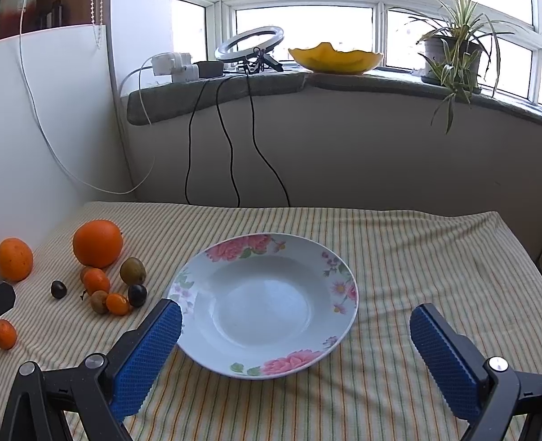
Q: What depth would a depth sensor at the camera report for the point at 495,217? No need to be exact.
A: Estimated at 36 centimeters.
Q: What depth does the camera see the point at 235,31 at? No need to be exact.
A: About 109 centimeters from the camera.
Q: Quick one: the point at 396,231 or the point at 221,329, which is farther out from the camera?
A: My answer is the point at 396,231.
